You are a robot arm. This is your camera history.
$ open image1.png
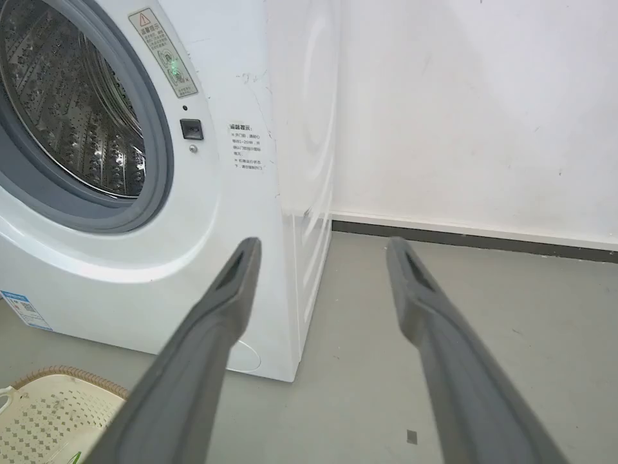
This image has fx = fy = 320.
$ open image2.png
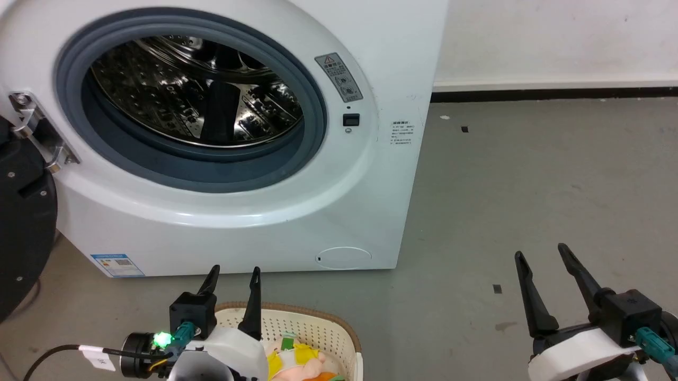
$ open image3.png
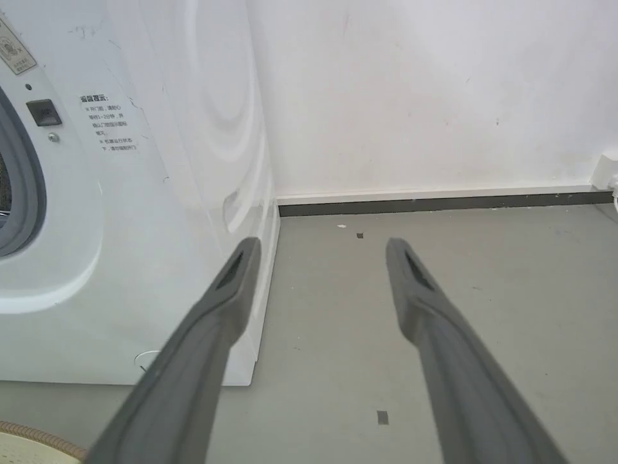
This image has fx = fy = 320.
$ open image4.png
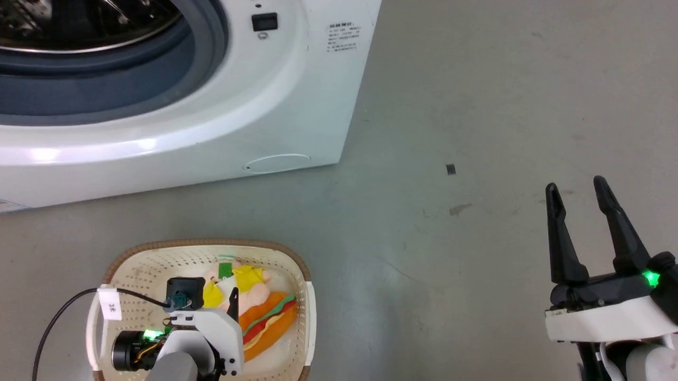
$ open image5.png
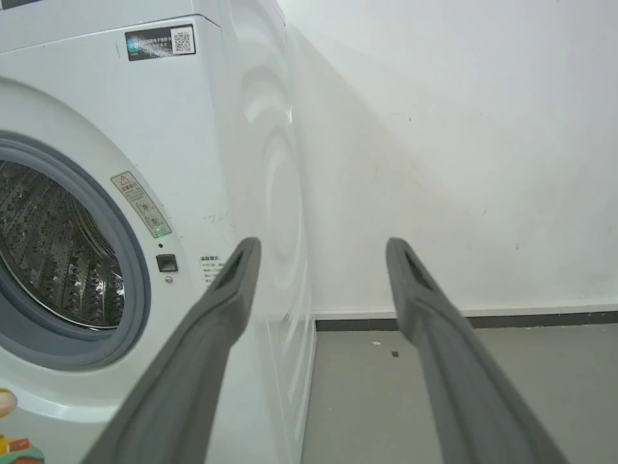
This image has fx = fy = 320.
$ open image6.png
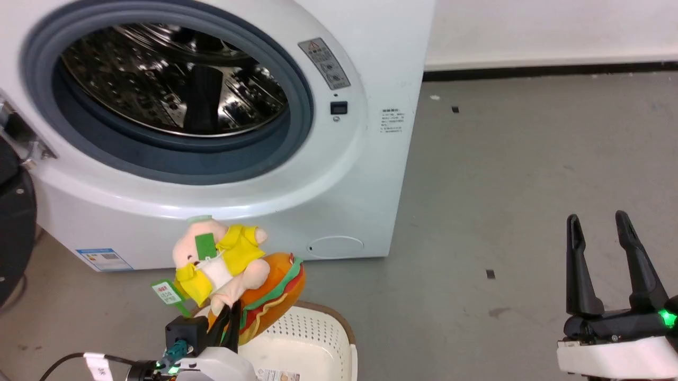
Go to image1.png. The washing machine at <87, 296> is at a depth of 55.7 cm.
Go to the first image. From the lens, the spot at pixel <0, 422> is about 43.7 cm away.
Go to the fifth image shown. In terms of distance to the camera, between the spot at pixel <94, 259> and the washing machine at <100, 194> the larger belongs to the spot at pixel <94, 259>.
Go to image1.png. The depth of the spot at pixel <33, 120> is 51.6 cm.
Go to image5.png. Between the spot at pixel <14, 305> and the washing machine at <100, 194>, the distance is 33.4 cm.
